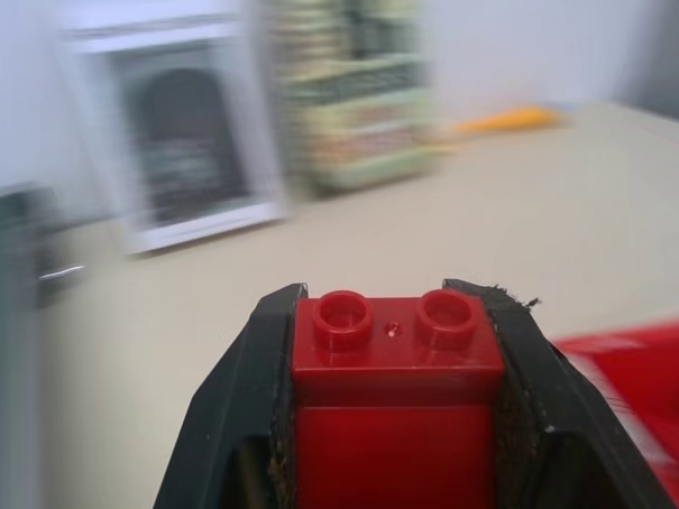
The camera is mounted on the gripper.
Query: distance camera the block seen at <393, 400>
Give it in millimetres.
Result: 69 millimetres
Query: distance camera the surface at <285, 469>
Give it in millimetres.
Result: 59 millimetres
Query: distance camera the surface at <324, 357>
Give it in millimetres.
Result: 68 millimetres
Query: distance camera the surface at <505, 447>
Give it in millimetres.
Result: 66 millimetres
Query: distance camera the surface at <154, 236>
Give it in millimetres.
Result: 469 millimetres
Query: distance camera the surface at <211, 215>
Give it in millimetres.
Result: 482 millimetres
